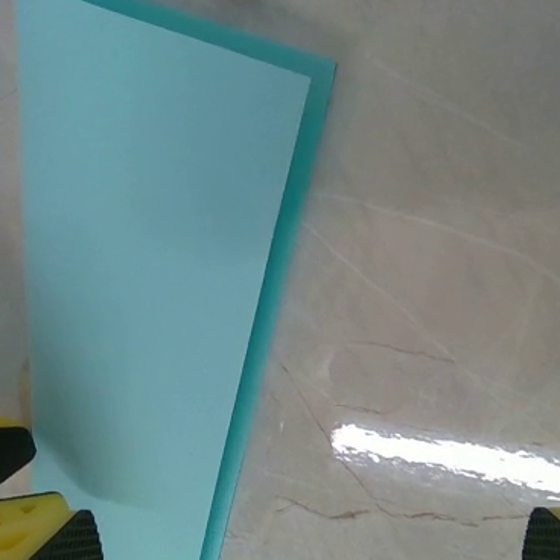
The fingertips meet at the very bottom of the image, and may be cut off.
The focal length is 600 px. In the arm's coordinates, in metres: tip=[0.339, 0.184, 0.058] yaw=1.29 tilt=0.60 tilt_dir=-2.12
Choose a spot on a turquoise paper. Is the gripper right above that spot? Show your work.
Turquoise paper: at (172, 125)
Spot straight below the gripper: (430, 417)
Error right in the image ≈ -0.070 m
Error up in the image ≈ 0.062 m
Image right, in the arm's axes = (cos(yaw), sin(yaw)) = (cos(1.29), sin(1.29)) = (0.277, 0.961)
Image up, in the arm's axes = (-sin(yaw), cos(yaw)) = (-0.961, 0.277)
Move = error right * image right + error up * image up = -0.070 * (0.277, 0.961) + 0.062 * (-0.961, 0.277) = (-0.079, -0.050) m
Target = tip + move = (0.339, 0.184) + (-0.079, -0.050) = (0.260, 0.134) m
Length of the move = sqrt((-0.079)^2 + (-0.050)^2) = 0.093 m
Lined up (within 0.02 m)? 0.093 >= 0.02, so no
